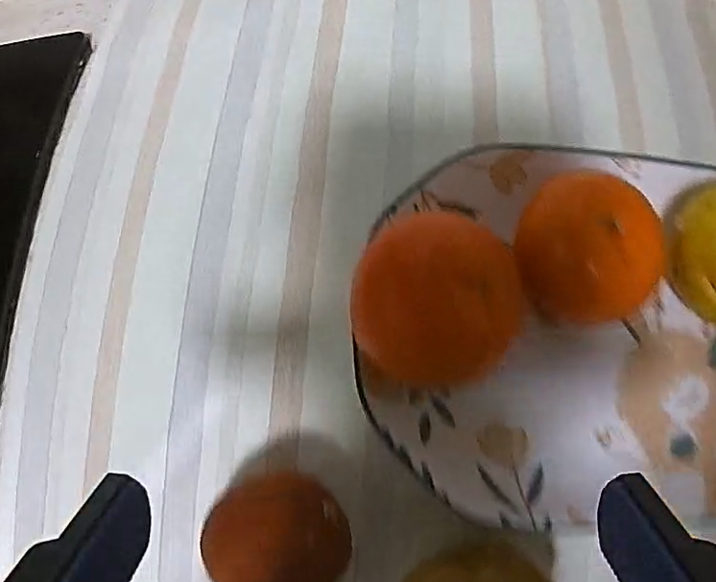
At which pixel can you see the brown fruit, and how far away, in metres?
[276,540], 0.182 metres

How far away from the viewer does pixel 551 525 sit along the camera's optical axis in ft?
0.643

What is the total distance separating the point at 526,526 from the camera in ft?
0.644

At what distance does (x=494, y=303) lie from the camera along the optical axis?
0.636ft

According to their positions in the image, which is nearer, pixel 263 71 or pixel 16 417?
pixel 16 417

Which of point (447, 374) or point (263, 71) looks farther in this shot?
point (263, 71)

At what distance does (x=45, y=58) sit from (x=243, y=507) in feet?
0.952

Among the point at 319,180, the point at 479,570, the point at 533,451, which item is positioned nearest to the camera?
the point at 479,570

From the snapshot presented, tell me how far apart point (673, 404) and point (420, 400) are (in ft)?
0.369

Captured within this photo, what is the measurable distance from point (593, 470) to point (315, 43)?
0.250m

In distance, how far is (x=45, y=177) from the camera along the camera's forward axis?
0.927ft

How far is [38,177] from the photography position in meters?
0.280

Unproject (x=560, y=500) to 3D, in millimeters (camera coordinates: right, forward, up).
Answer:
(78, 208, -81)

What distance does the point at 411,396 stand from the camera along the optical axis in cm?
22.6

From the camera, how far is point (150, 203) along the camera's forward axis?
0.898 ft

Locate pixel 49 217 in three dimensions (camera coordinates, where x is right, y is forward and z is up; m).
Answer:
(-0.160, 0.275, 0.039)

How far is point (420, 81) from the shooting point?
287mm

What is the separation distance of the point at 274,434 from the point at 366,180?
122 mm
